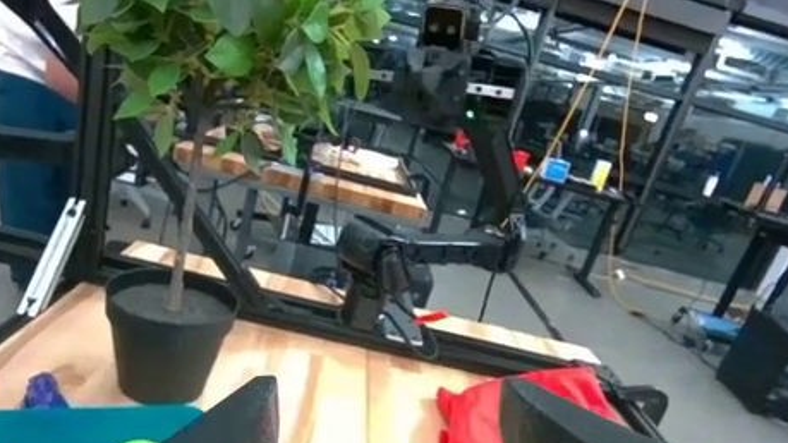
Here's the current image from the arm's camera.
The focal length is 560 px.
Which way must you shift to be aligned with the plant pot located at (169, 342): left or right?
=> left
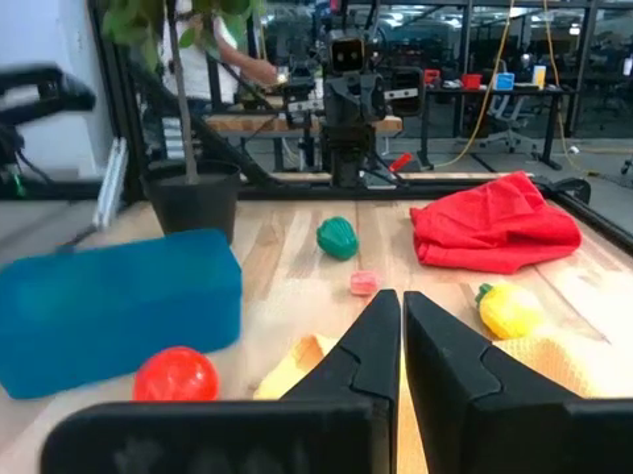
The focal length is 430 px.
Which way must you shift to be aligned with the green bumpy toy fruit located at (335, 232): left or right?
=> left
